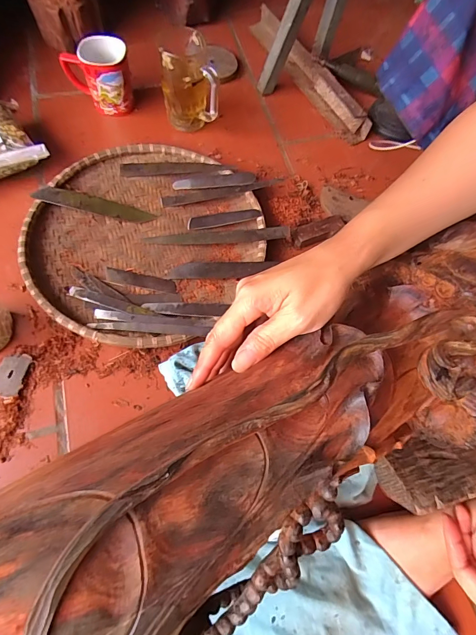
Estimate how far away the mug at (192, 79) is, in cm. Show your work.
Opposite edges: (185, 27), (194, 131)
True size ~ 17.2 cm
Size in the image = sqrt((194 - 185)**2 + (131 - 27)**2) = 104 px
Focal length ~ 350 px
Depth = focal length * true size / size in the image = 350 * 17.2 / 104 = 57.9 cm
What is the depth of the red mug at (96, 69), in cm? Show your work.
Opposite edges: (103, 34), (103, 114)
True size ~ 13.6 cm
Size in the image = 114 - 34 = 80 px
Depth = focal length * true size / size in the image = 350 * 13.6 / 80 = 59.5 cm
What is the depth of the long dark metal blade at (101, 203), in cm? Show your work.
Opposite edges: (35, 191), (154, 219)
True size ~ 18.5 cm
Size in the image = sqrt((154 - 35)**2 + (219 - 191)**2) = 122 px
Depth = focal length * true size / size in the image = 350 * 18.5 / 122 = 53.1 cm
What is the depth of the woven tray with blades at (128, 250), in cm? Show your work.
Opposite edges: (17, 247), (267, 247)
True size ~ 36.4 cm
Size in the image = 267 - 17 = 250 px
Depth = focal length * true size / size in the image = 350 * 36.4 / 250 = 51.0 cm
